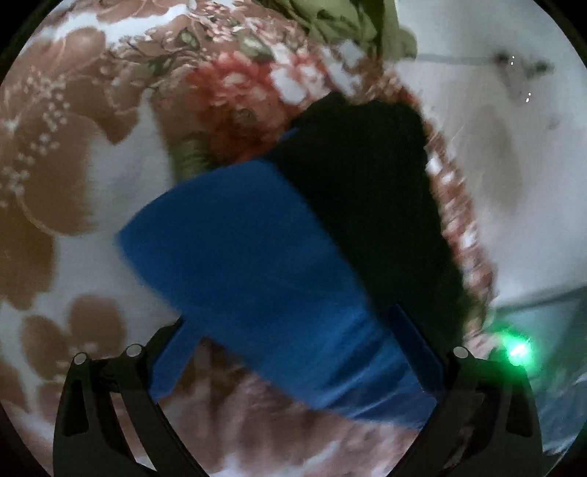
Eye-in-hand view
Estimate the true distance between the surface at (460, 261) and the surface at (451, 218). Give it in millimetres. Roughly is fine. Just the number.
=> 176
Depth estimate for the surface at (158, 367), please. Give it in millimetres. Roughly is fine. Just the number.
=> 60
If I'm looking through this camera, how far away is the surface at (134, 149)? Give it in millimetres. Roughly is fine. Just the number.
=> 92
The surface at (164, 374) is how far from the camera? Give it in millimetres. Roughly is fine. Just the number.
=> 63
